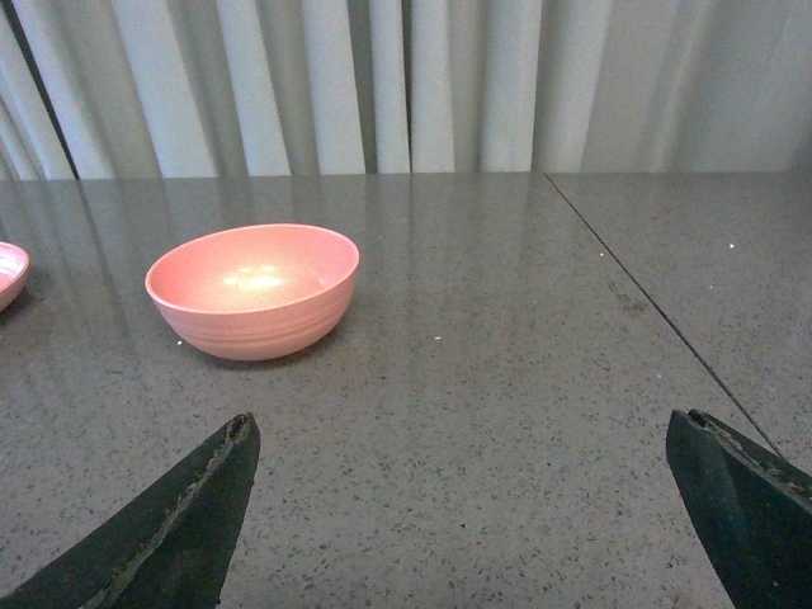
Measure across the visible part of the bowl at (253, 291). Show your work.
True size ≈ 11.5 cm
Edges: (156, 305), (355, 281)
Apparent size = √((355 - 156)² + (305 - 281)²) = 200 px
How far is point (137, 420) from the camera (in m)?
0.273
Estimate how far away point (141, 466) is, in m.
0.244
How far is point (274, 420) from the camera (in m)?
0.272
